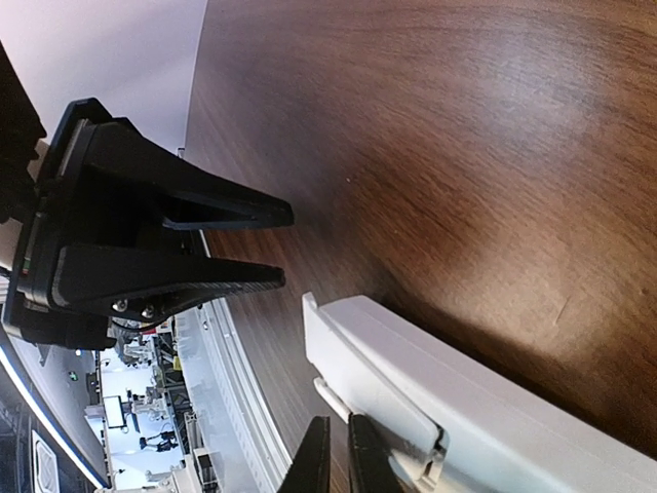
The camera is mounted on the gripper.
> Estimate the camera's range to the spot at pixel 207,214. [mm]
about 140 millimeters
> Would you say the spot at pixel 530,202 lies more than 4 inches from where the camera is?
no
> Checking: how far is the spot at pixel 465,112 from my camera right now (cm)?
about 8.0 centimeters
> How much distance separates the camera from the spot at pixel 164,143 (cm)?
about 53.2 centimeters
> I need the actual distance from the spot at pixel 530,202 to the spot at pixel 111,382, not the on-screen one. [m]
about 4.110 meters
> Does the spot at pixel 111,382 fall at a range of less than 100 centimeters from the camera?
no
